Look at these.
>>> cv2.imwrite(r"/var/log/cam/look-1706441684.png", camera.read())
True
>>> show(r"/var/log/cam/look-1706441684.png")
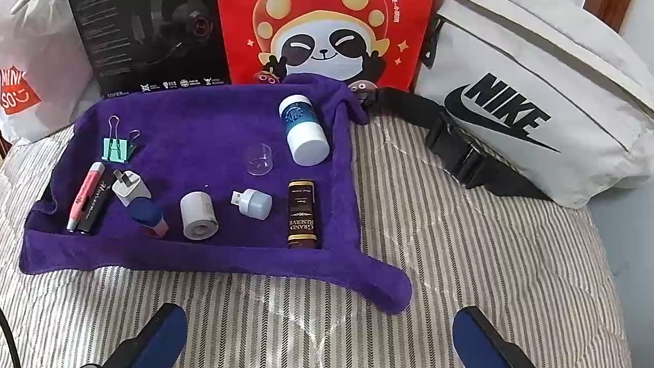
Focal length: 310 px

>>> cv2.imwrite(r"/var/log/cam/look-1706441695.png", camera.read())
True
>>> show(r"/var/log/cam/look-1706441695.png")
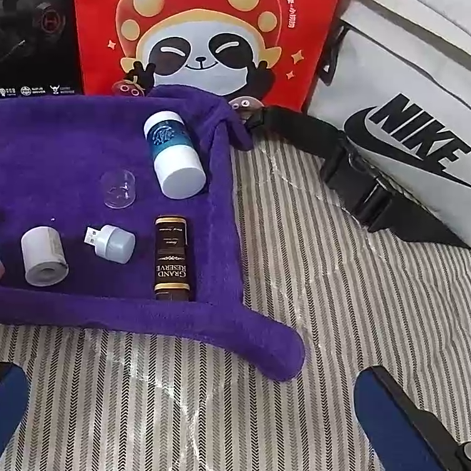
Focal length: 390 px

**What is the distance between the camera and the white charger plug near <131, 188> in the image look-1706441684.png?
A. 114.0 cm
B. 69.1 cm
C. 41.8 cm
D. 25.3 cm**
D. 25.3 cm

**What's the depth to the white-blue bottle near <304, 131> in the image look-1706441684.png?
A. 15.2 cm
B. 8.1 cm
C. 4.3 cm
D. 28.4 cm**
D. 28.4 cm

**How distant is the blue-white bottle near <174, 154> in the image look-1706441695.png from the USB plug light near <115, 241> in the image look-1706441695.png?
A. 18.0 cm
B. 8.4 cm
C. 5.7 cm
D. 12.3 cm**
B. 8.4 cm

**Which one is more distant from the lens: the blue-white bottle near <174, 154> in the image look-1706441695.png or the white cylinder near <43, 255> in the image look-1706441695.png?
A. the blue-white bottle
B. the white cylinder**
A. the blue-white bottle

